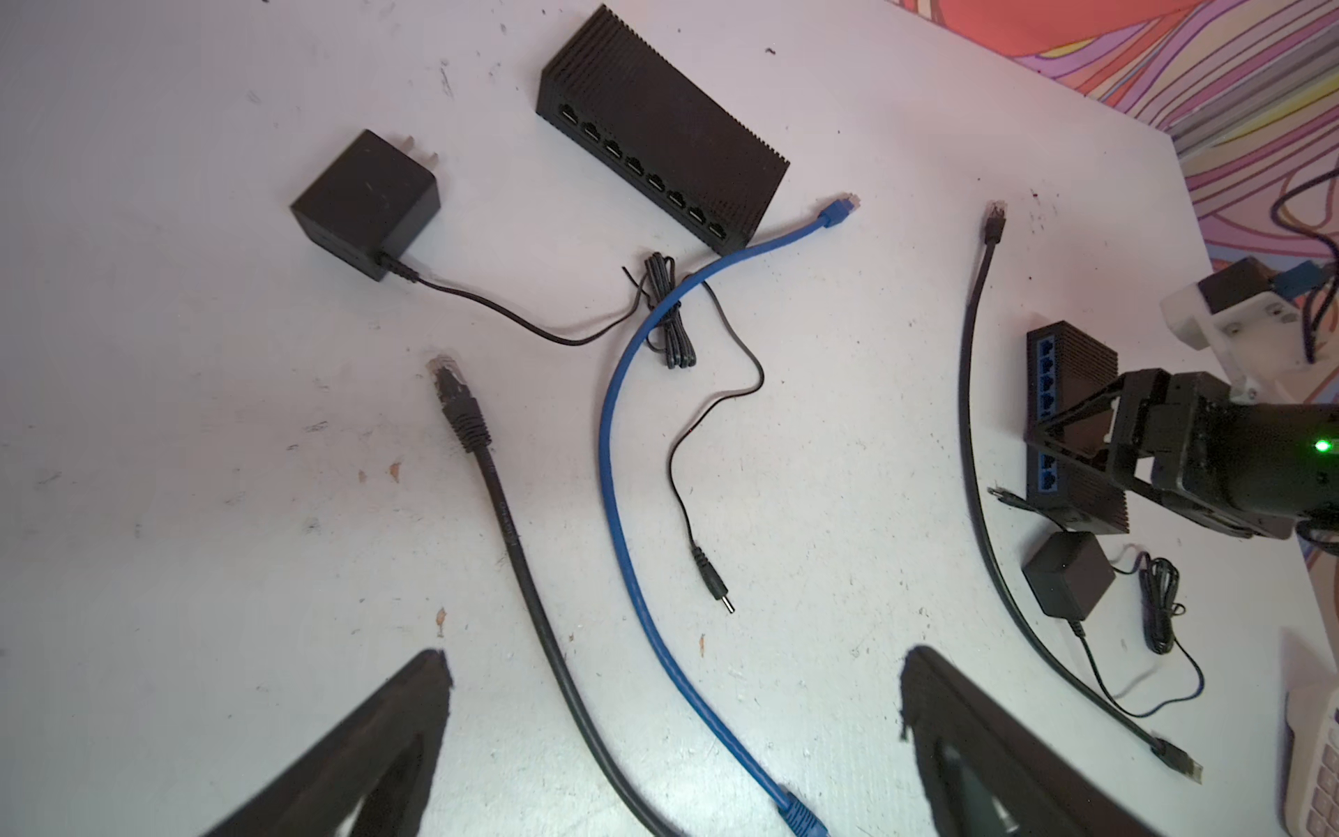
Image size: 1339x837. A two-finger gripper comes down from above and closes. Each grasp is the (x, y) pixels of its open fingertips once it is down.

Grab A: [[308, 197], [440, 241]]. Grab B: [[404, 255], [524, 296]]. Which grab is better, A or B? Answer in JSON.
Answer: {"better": "A", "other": "finger_hits_object"}

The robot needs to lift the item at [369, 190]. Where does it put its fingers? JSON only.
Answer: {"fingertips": [[441, 326], [478, 276]]}

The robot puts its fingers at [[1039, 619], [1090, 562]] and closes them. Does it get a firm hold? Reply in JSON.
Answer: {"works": true}

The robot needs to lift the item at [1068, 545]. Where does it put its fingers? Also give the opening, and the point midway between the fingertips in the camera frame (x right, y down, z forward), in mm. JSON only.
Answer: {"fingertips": [[1034, 541], [1092, 649]], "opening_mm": 81, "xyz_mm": [271, 121, 327]}

